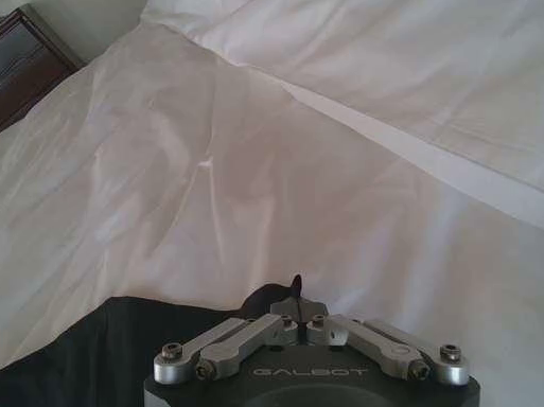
Q1. How far from the camera would you say pixel x=311, y=77 is? Use a full sentence.
A1. Pixel x=311, y=77 has a depth from the camera of 14.4 inches.

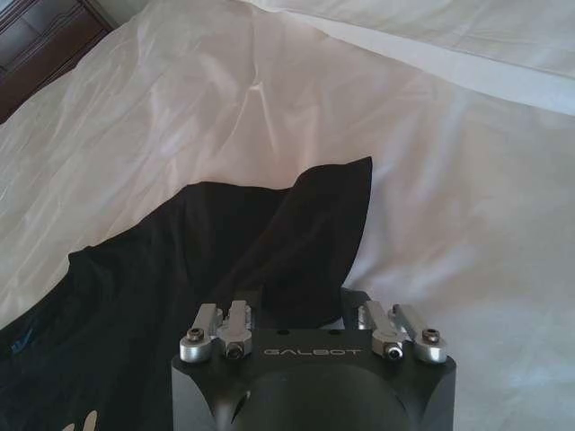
Q2. How far from the camera would you say pixel x=444, y=95 is? Use a full sentence.
A2. Pixel x=444, y=95 has a depth from the camera of 11.0 inches.

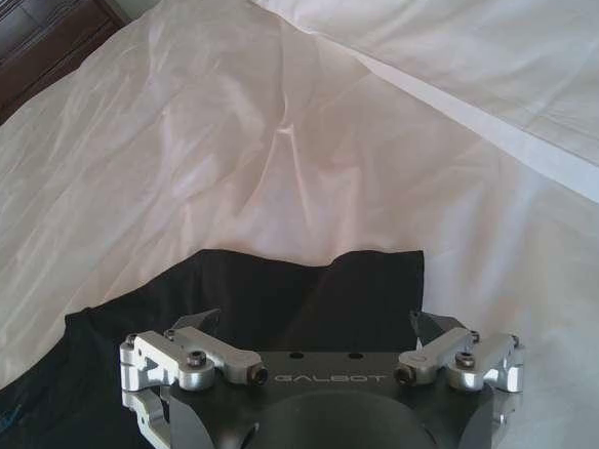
Q3. How far from the camera would you say pixel x=421, y=292 is? Use a full sentence.
A3. Pixel x=421, y=292 has a depth from the camera of 10.0 inches.

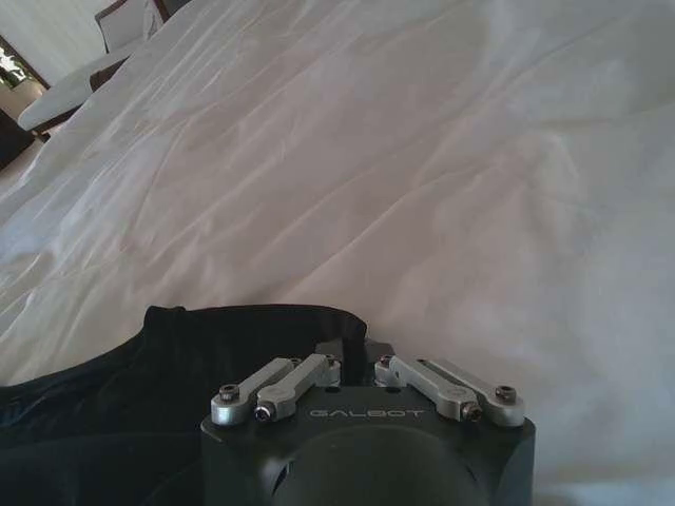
Q4. How far from the camera would you say pixel x=615, y=427 is? Use a full sentence.
A4. Pixel x=615, y=427 has a depth from the camera of 6.1 inches.

